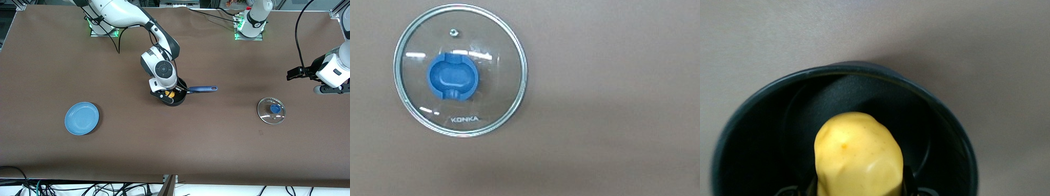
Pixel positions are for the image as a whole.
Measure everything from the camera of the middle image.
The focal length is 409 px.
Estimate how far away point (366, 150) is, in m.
0.561
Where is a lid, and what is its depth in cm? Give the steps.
Pixel: (459, 82)
Endpoints: (394, 70), (526, 70)
Size in the image = 526 - 394 = 132 px
Physical size ≈ 17.0 cm
Depth = focal length * physical size / size in the image = 409 * 17.0 / 132 = 52.7 cm
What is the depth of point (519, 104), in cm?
53.8
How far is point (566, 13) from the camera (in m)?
0.511
